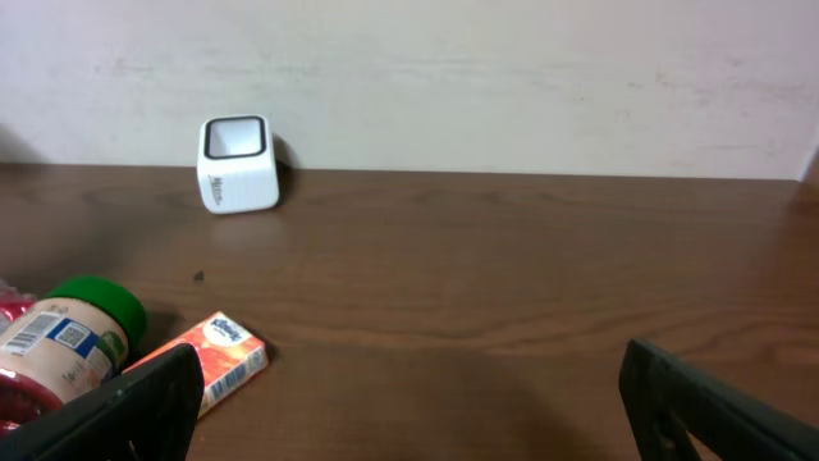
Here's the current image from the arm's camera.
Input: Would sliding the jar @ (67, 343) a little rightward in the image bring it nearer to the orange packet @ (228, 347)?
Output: yes
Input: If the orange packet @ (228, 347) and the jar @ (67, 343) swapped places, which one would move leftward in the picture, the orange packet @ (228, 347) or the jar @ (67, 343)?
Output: the orange packet
